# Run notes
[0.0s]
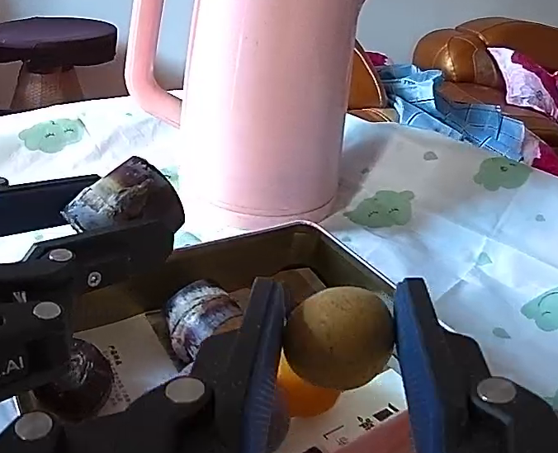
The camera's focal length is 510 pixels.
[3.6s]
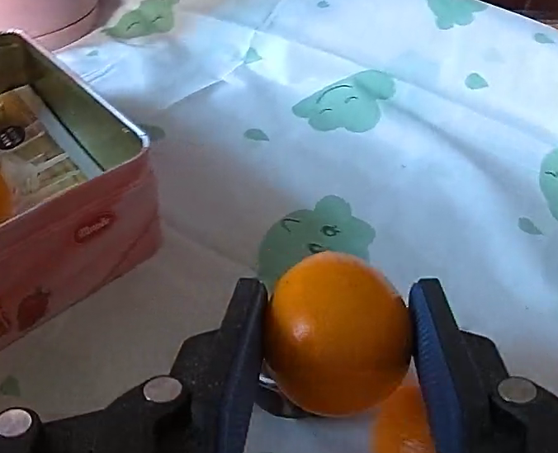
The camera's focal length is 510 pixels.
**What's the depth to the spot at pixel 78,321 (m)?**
Looks like 0.17 m.

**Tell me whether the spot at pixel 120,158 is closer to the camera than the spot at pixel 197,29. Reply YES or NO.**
YES

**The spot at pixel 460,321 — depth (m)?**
The camera is 0.19 m from the spot at pixel 460,321.

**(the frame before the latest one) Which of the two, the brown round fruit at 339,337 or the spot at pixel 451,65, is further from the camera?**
The more distant is the spot at pixel 451,65.

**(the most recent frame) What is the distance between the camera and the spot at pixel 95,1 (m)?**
Roughly 0.35 m from the viewpoint.

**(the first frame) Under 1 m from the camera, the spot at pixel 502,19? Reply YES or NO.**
NO

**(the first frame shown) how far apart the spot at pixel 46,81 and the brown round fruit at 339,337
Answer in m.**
About 1.99 m apart.

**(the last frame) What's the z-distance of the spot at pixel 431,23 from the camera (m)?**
It's 0.30 m away.

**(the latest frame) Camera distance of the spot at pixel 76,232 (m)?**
About 0.16 m from the camera.

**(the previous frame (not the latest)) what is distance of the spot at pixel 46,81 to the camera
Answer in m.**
I'd say 1.78 m.

